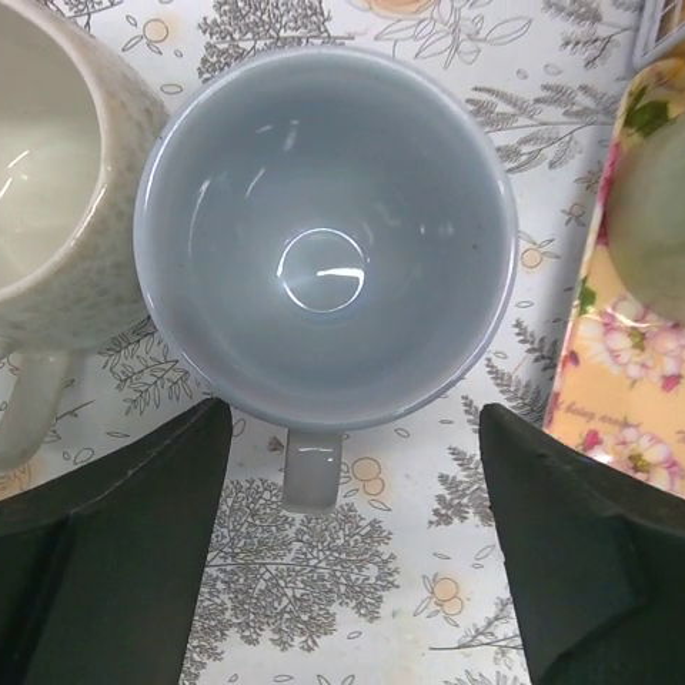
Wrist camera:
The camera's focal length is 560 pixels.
Making a two-panel strip of the speckled cream mug @ (x=37, y=127) and the grey-blue mug @ (x=286, y=193) arranged as they are in the photo, which panel goes on the right, the speckled cream mug @ (x=37, y=127) or the grey-blue mug @ (x=286, y=193)? Answer: the grey-blue mug
If the speckled cream mug @ (x=37, y=127) is towed to the left on screen, is it being pulled toward the grey-blue mug @ (x=286, y=193)? Answer: no
